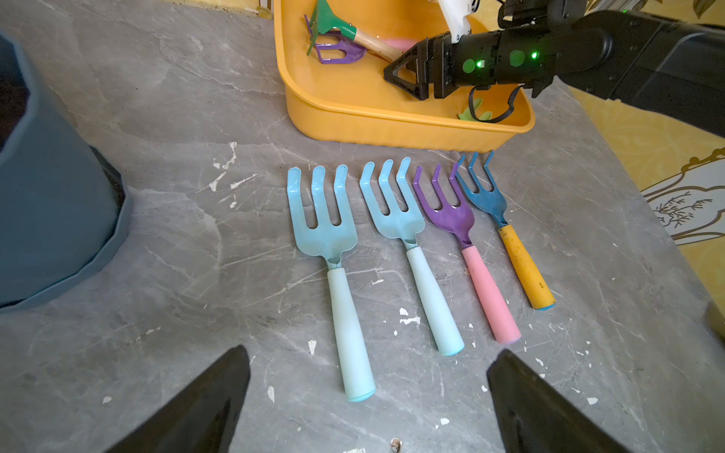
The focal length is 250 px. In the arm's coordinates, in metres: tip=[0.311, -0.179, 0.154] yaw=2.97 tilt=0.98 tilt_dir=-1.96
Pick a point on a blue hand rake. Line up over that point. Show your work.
Blue hand rake: pixel (326, 241)
Spot straight below the gripper: (312, 361)
Error right in the picture ≈ 0.004 m
Error up in the picture ≈ 0.103 m
Picture right, in the arm's axes = (cos(yaw), sin(yaw)) = (cos(2.97), sin(2.97)) = (-0.985, 0.171)
Picture up, in the arm's axes = (-sin(yaw), cos(yaw)) = (-0.171, -0.985)
Move = error right · picture right + error up · picture up = 0.004 · (-0.985, 0.171) + 0.103 · (-0.171, -0.985) = (-0.022, -0.101) m
Goal = tip + move = (0.311, -0.179) + (-0.022, -0.101) = (0.289, -0.280) m
Distance to move = √((-0.022)² + (-0.101)²) = 0.103 m
Lined up before the move (within 0.02 m)? 0.103 ≥ 0.02, so no
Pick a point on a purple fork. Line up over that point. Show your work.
Purple fork: pixel (454, 219)
Spot straight below the gripper: (312, 361)
Error right in the picture ≈ 0.167 m
Error up in the picture ≈ 0.151 m
Picture right, in the arm's axes = (cos(yaw), sin(yaw)) = (cos(2.97), sin(2.97)) = (-0.985, 0.171)
Picture up, in the arm's axes = (-sin(yaw), cos(yaw)) = (-0.171, -0.985)
Move = error right · picture right + error up · picture up = 0.167 · (-0.985, 0.171) + 0.151 · (-0.171, -0.985) = (-0.190, -0.120) m
Goal = tip + move = (0.311, -0.179) + (-0.190, -0.120) = (0.121, -0.299) m
Distance to move = √((-0.190)² + (-0.120)²) = 0.225 m
Lined up before the move (within 0.02 m)? 0.225 ≥ 0.02, so no
